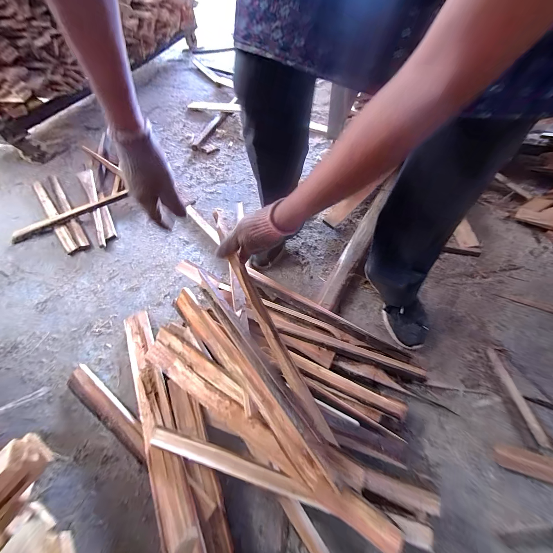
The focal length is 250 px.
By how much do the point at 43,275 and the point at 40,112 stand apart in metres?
0.893

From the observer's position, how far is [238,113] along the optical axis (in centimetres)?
134.2

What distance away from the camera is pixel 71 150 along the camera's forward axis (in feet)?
4.286

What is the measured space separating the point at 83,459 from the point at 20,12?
1669mm

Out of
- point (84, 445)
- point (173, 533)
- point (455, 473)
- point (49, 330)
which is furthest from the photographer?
point (49, 330)

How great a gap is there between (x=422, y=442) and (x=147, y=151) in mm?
752

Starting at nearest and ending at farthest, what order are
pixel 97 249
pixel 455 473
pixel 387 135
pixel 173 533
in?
pixel 387 135
pixel 173 533
pixel 455 473
pixel 97 249

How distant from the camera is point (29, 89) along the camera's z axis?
1060 millimetres

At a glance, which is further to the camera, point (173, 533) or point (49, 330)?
point (49, 330)

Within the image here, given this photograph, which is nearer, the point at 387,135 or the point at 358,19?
the point at 387,135

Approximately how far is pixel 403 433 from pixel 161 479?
1.639 ft

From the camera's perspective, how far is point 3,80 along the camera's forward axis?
1.016 metres

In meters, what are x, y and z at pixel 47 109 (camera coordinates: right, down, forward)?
(-1.101, -0.808, 1.212)

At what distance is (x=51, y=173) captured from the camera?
46.45 inches

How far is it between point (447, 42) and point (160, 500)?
0.735 meters

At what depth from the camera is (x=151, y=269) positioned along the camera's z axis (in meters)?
0.855

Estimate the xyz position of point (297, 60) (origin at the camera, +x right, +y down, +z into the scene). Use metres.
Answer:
(0.028, -0.287, 0.328)

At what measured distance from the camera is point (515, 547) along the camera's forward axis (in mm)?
446

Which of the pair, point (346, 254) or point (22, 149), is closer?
point (346, 254)

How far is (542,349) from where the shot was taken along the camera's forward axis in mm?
612

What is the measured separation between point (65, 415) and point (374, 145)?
2.883ft

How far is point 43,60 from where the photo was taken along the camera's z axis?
1130mm

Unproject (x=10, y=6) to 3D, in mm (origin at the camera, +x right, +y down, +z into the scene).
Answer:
(-1051, -1069, 989)
